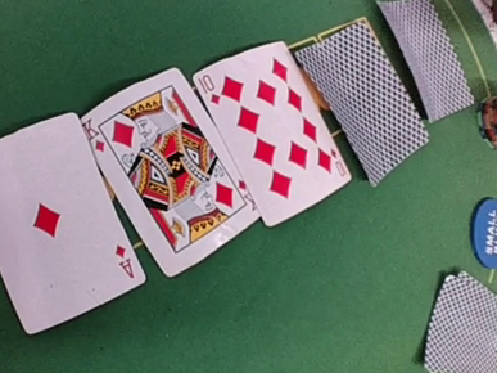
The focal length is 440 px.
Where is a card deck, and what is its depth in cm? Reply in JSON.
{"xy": [61, 246], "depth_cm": 18.2}
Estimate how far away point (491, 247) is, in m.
0.250
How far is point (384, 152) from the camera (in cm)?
23.4
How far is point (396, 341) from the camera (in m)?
0.225
